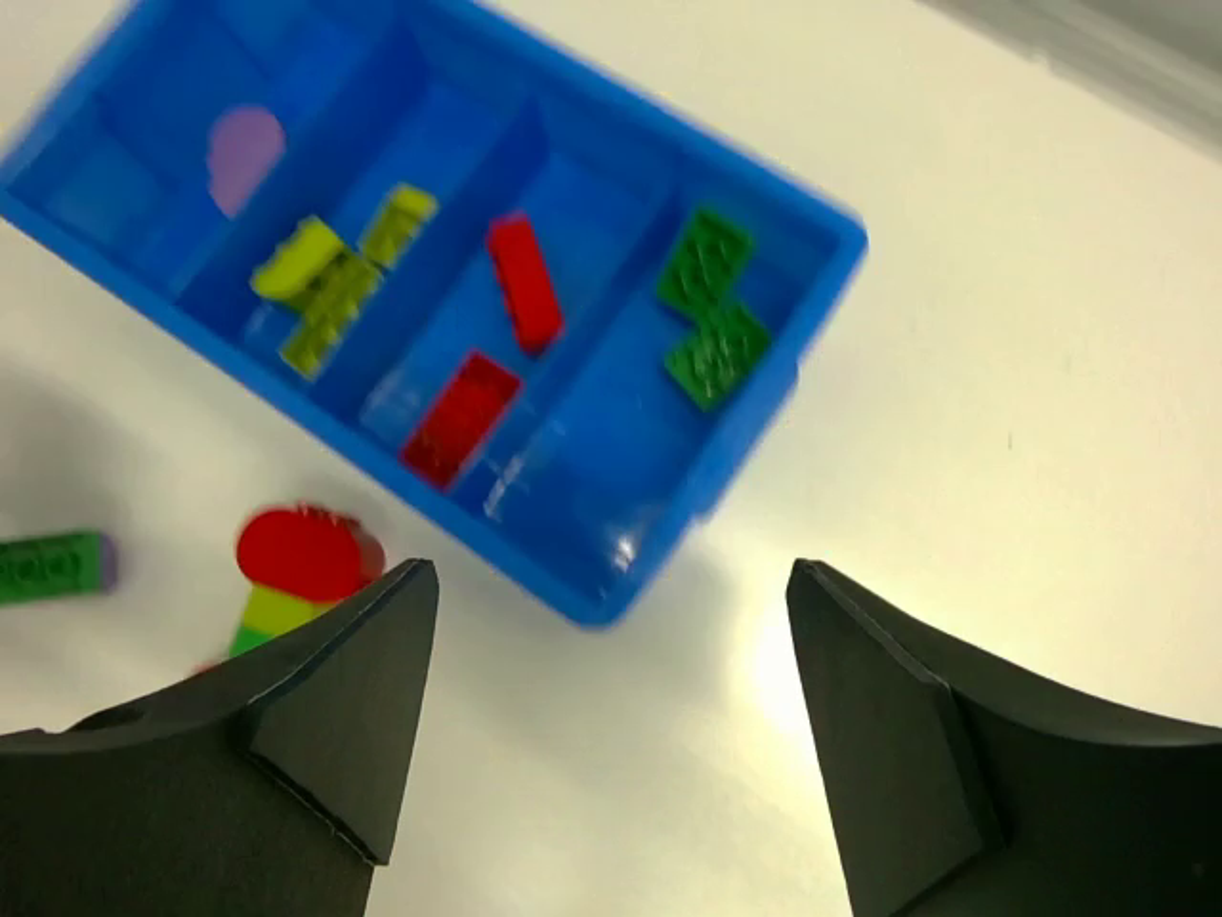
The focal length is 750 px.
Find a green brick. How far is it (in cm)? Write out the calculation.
Pixel: (73, 562)
Edges: (51, 537), (58, 594)
Span in pixels = sqrt((58 - 51)^2 + (594 - 537)^2) = 57 px
Actual span ≈ 2.8 cm
Depth = focal length * actual span / span in pixels = 750 * 2.8 / 57 = 36.8 cm
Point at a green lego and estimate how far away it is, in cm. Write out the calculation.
Pixel: (711, 256)
Edges: (678, 309), (730, 222)
Span in pixels = sqrt((730 - 678)^2 + (309 - 222)^2) = 101 px
Actual span ≈ 4.8 cm
Depth = focal length * actual span / span in pixels = 750 * 4.8 / 101 = 35.6 cm
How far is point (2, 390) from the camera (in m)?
0.405
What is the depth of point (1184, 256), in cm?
37.7
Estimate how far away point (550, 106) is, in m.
0.354
